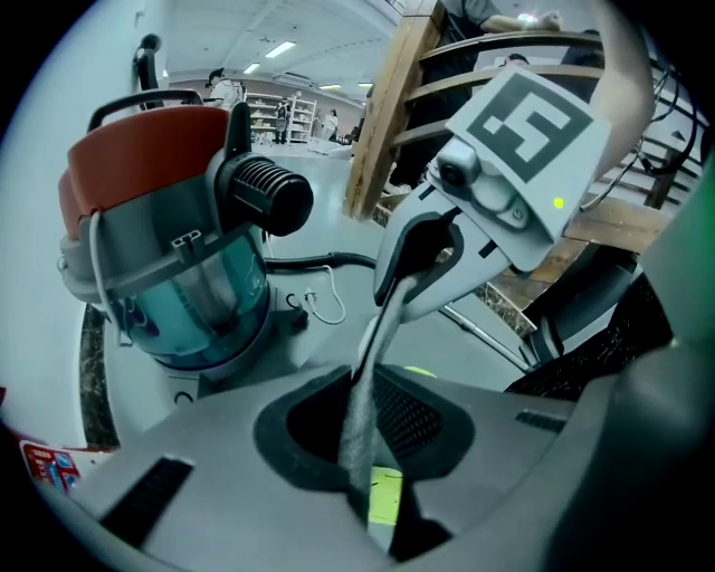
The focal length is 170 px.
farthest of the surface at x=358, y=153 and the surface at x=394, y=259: surface at x=358, y=153
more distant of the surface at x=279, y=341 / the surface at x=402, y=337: surface at x=402, y=337
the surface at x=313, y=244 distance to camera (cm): 70.1
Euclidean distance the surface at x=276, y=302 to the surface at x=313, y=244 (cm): 40.9
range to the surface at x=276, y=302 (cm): 35.4
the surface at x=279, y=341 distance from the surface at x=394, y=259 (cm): 37.4
